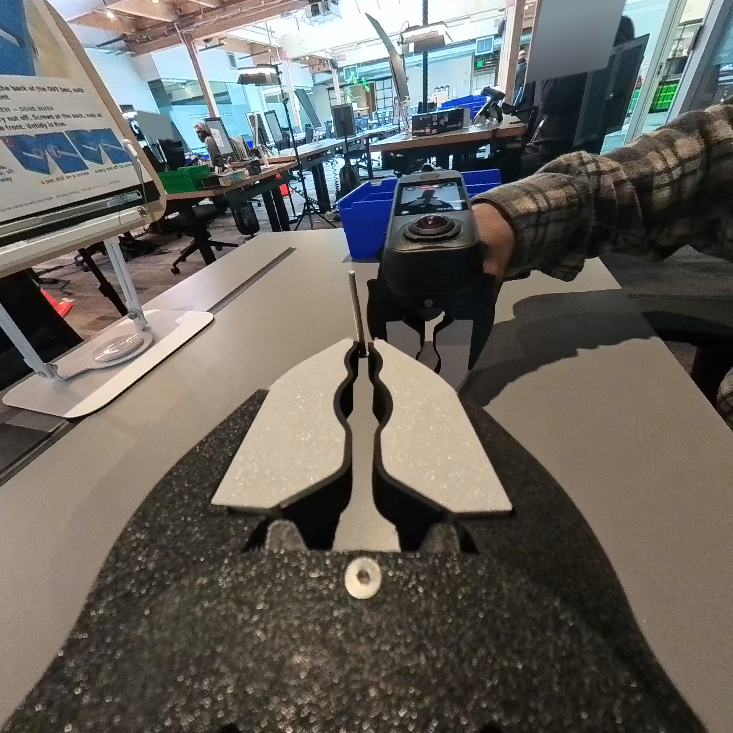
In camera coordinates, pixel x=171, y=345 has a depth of 17 inches.
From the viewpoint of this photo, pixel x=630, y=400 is 10 inches away.
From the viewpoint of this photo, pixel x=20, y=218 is 12 inches away.
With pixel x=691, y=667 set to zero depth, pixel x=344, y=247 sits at 22 inches.
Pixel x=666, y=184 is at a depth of 11 inches.
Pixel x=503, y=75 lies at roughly 177 inches from the camera.
